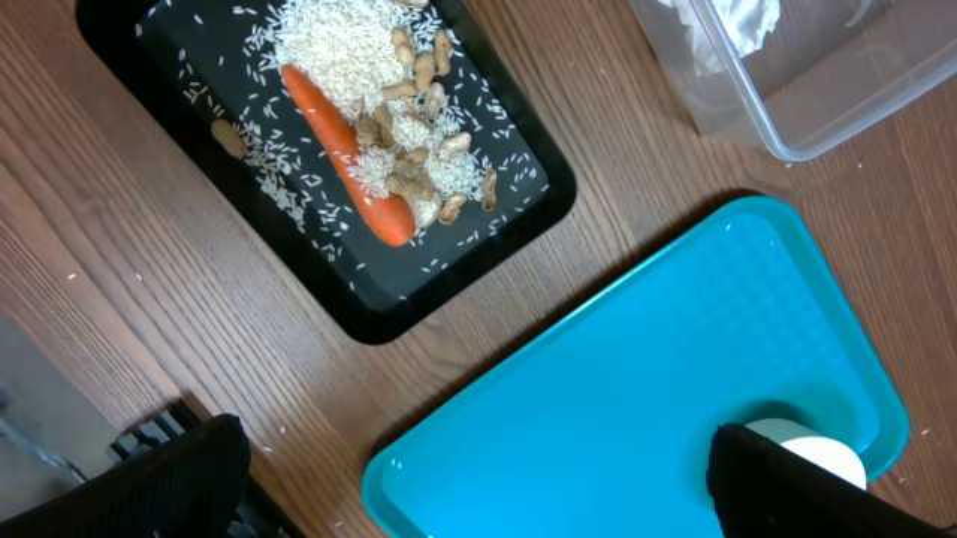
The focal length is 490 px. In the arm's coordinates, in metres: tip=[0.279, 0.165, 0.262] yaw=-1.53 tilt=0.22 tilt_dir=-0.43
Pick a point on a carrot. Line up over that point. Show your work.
Carrot: pixel (386, 214)
Going straight down, the gripper lands at: (441, 223)
Error right in the picture ~ -0.037 m
Error up in the picture ~ 0.010 m
Picture right, in the arm's axes = (cos(yaw), sin(yaw)) = (cos(-1.53), sin(-1.53)) = (0.041, -0.999)
Picture up, in the arm's axes = (-sin(yaw), cos(yaw)) = (0.999, 0.041)
Move = error right * picture right + error up * picture up = -0.037 * (0.041, -0.999) + 0.010 * (0.999, 0.041) = (0.008, 0.037) m
Target = tip + move = (0.279, 0.165) + (0.008, 0.037) = (0.287, 0.202) m
Length of the move = sqrt(0.008**2 + 0.037**2) = 0.038 m
Already lined up (within 0.02 m)? 0.038 >= 0.02, so no
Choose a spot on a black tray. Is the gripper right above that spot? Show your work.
Black tray: pixel (377, 298)
Going straight down, the gripper lands at: (441, 223)
Error right in the picture ~ -0.048 m
Error up in the picture ~ -0.058 m
Picture right, in the arm's axes = (cos(yaw), sin(yaw)) = (cos(-1.53), sin(-1.53)) = (0.041, -0.999)
Picture up, in the arm's axes = (-sin(yaw), cos(yaw)) = (0.999, 0.041)
Move = error right * picture right + error up * picture up = -0.048 * (0.041, -0.999) + (-0.058) * (0.999, 0.041) = (-0.060, 0.046) m
Target = tip + move = (0.279, 0.165) + (-0.060, 0.046) = (0.219, 0.211) m
Length of the move = sqrt((-0.060)**2 + 0.046**2) = 0.076 m
Lined up (within 0.02 m)? 0.076 >= 0.02, so no
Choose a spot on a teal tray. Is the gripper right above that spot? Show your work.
Teal tray: pixel (719, 341)
Going straight down, the gripper lands at: (441, 223)
Error right in the picture ~ 0.228 m
Error up in the picture ~ -0.099 m
Picture right, in the arm's axes = (cos(yaw), sin(yaw)) = (cos(-1.53), sin(-1.53)) = (0.041, -0.999)
Picture up, in the arm's axes = (-sin(yaw), cos(yaw)) = (0.999, 0.041)
Move = error right * picture right + error up * picture up = 0.228 * (0.041, -0.999) + (-0.099) * (0.999, 0.041) = (-0.090, -0.232) m
Target = tip + move = (0.279, 0.165) + (-0.090, -0.232) = (0.189, -0.067) m
Length of the move = sqrt((-0.090)**2 + (-0.232)**2) = 0.249 m
Lined up (within 0.02 m)? 0.249 >= 0.02, so no
